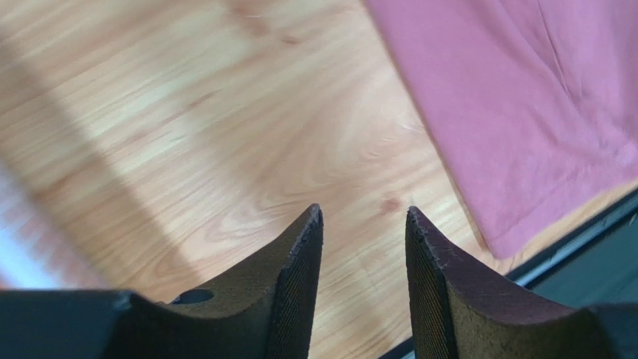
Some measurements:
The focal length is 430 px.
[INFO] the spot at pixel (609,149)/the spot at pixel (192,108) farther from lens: spot at pixel (609,149)
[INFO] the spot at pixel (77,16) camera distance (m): 0.262
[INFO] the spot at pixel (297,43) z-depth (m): 0.285
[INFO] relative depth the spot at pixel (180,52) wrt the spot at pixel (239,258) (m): -0.043
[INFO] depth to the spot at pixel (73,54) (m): 0.268
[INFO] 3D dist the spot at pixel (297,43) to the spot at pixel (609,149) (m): 0.279
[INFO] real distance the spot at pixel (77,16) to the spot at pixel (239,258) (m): 0.183
